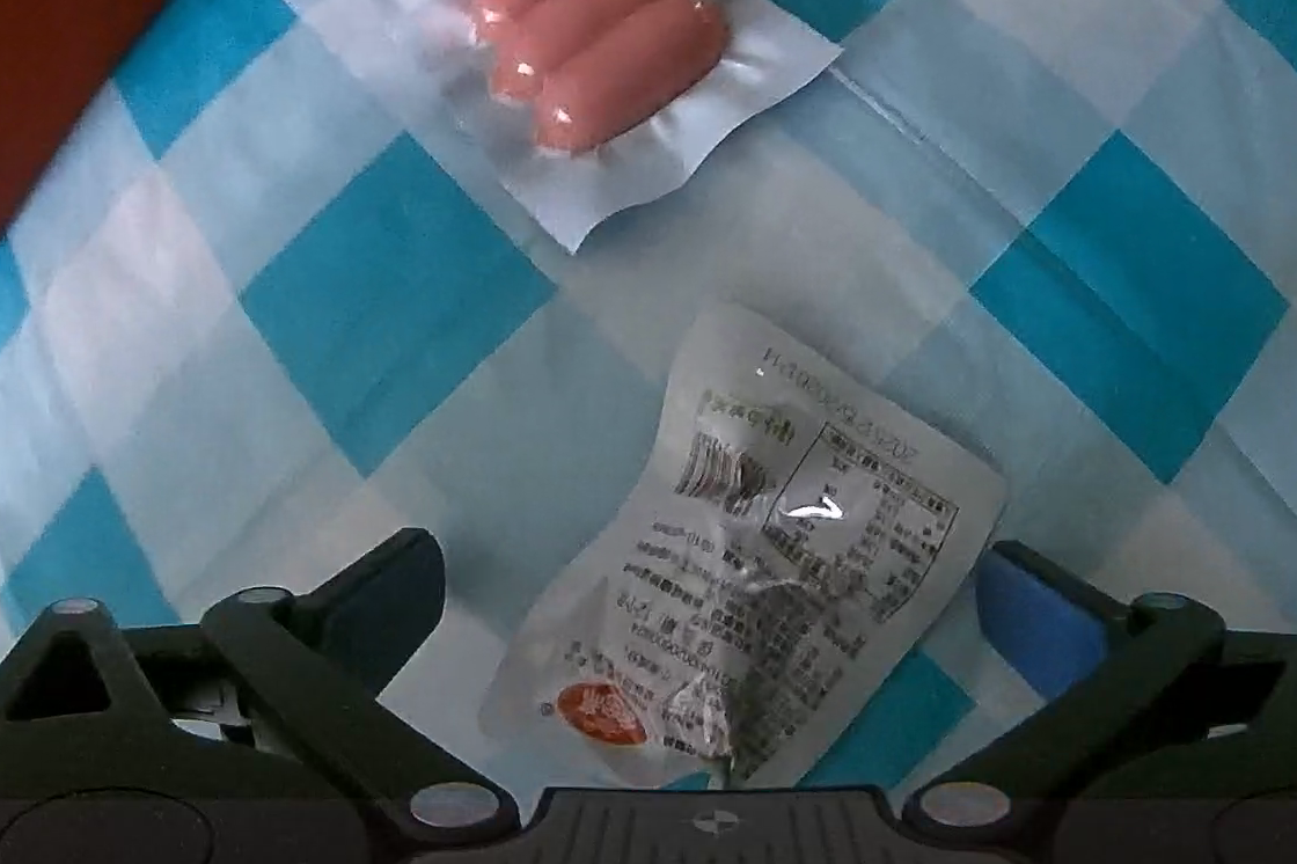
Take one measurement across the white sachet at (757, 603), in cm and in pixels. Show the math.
Actual size: about 5.7 cm
Edges: (611, 520), (887, 677)
Size in the image = sqrt((887 - 611)^2 + (677 - 520)^2) = 318 px
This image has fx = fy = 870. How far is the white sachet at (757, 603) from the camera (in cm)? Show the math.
Distance = focal length * actual size / size in the image = 870 * 5.7 / 318 = 15.6 cm
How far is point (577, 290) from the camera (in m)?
0.17
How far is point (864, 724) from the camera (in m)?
0.14
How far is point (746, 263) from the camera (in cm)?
16.7
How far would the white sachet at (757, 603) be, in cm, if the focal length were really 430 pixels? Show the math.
Distance = focal length * actual size / size in the image = 430 * 5.7 / 318 = 7.7 cm
